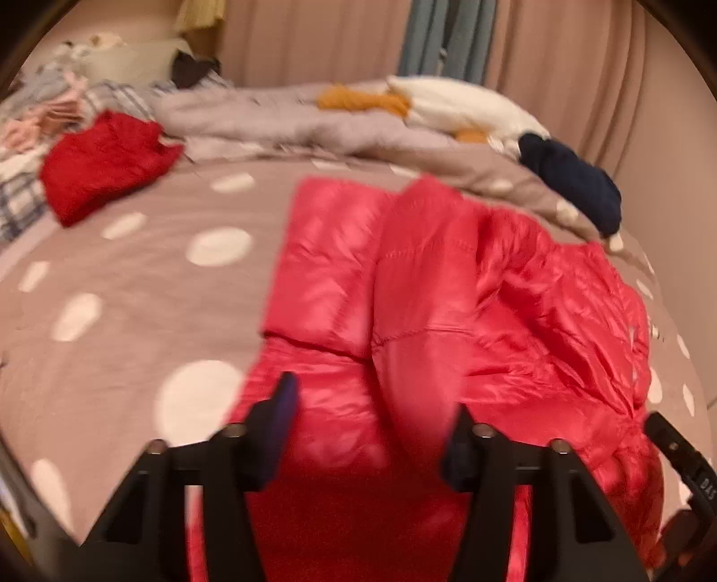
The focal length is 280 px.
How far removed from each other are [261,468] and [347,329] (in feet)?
0.332

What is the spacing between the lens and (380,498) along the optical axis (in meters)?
0.107

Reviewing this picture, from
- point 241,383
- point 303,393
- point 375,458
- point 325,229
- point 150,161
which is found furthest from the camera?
point 150,161

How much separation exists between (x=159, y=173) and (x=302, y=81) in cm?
109.6

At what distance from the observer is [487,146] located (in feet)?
1.495

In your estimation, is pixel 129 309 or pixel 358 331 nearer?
pixel 358 331

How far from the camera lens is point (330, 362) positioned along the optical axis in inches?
6.14

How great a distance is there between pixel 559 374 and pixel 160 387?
0.277 meters

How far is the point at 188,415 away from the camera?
0.145 m

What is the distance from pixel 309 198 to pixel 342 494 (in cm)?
22.6

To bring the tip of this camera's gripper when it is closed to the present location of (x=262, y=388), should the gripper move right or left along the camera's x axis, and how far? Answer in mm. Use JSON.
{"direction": "left", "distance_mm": 53}

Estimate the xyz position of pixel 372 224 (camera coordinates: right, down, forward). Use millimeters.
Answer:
(11, -64, 208)

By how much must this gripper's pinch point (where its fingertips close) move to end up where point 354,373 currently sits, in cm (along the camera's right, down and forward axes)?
(-0.2, 0.2, 2.1)

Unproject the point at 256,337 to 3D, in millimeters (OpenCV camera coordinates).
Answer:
(-75, 22, 196)

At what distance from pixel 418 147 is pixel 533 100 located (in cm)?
102.1

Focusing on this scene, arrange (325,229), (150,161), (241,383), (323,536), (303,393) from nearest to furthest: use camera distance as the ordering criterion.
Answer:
(323,536), (303,393), (241,383), (325,229), (150,161)

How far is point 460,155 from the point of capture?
44.1 cm

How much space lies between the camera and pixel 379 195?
9.22 inches

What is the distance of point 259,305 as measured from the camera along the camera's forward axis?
217 millimetres

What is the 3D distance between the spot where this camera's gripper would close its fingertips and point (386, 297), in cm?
4.6

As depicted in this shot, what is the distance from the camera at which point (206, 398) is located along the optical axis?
155 millimetres

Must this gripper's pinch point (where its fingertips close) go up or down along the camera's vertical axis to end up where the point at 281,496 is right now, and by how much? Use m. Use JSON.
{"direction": "down", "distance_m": 0.054}

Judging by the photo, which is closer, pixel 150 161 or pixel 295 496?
pixel 295 496

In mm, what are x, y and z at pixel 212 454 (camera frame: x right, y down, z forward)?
(-42, 42, 64)

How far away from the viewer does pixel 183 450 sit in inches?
2.67

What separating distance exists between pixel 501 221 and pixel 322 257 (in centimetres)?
13.0

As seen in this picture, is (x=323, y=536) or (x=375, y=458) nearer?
(x=323, y=536)
